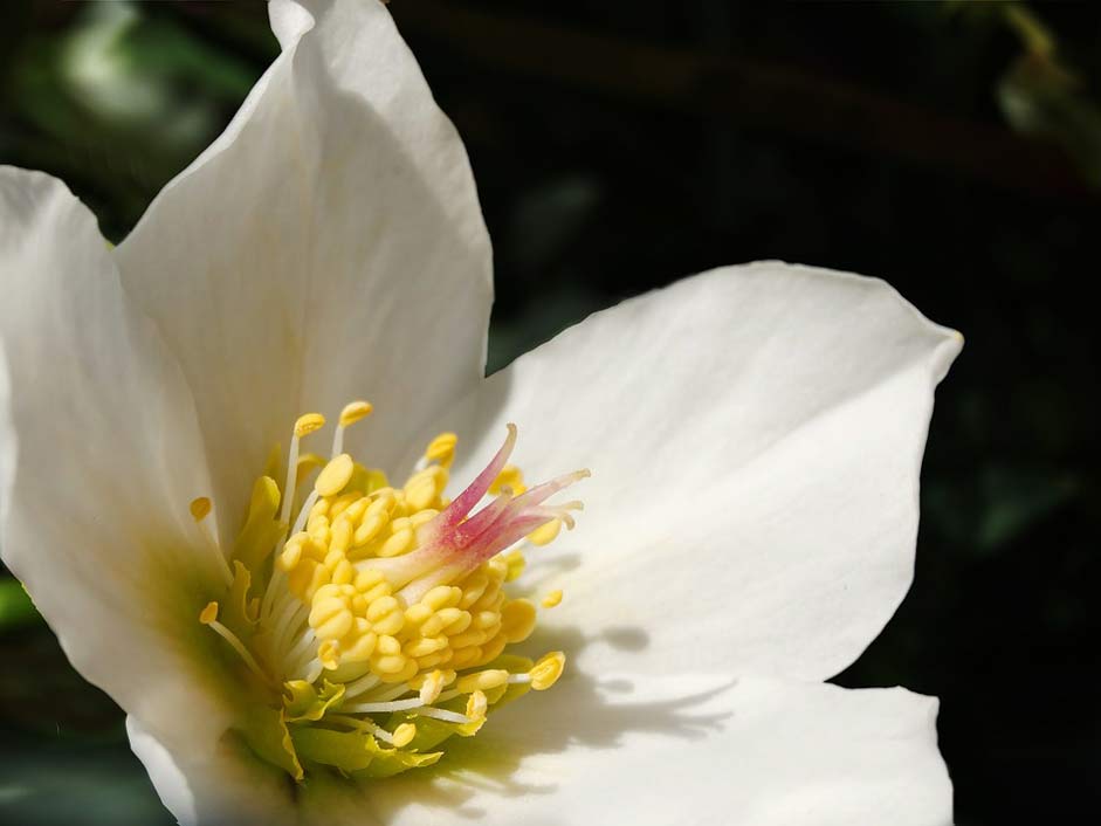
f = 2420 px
In reality, the white petal seen at (x=730, y=467) is 2.6 cm wide.
The flower core has a width of 1.7 cm.
The white petal seen at (x=730, y=467) and the flower core seen at (x=380, y=605) sit about 2.1 cm from each other.
